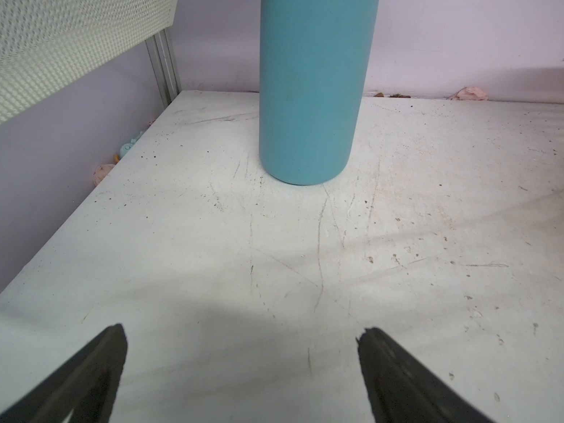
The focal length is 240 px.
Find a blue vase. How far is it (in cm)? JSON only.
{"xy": [318, 23], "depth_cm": 16.5}
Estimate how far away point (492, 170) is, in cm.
25.9
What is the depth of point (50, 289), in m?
0.21
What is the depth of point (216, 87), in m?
0.44
